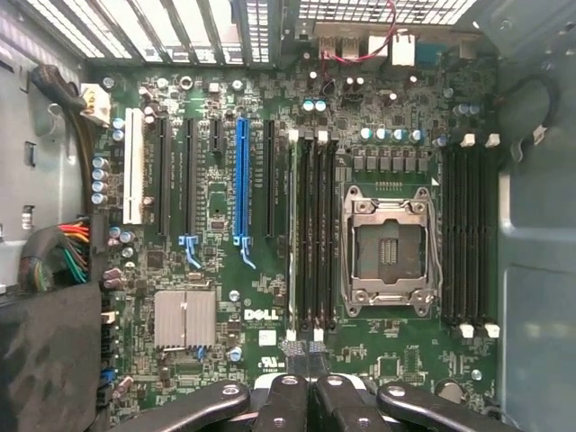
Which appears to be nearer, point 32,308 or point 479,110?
point 32,308

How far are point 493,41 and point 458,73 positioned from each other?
49mm

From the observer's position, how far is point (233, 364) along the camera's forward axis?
27.6cm

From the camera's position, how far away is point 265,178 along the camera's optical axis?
0.275m

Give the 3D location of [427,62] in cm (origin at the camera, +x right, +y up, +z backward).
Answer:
(11.3, 12.8, -28.5)

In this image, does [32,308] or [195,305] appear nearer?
[32,308]

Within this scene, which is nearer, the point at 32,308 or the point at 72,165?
the point at 32,308

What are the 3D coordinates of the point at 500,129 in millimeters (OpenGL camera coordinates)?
(174, 74, -286)

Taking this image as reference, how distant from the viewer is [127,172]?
0.261 metres

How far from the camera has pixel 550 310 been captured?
23.5 cm

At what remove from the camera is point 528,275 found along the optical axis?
0.255 meters

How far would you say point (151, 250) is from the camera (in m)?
0.274

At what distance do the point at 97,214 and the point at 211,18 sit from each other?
0.519 feet

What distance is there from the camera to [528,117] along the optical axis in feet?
0.838

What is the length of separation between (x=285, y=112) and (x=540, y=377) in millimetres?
266

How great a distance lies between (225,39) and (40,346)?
8.47 inches

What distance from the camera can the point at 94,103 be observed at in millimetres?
252

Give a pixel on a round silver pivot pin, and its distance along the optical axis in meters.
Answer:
[224,391], 0.084 meters
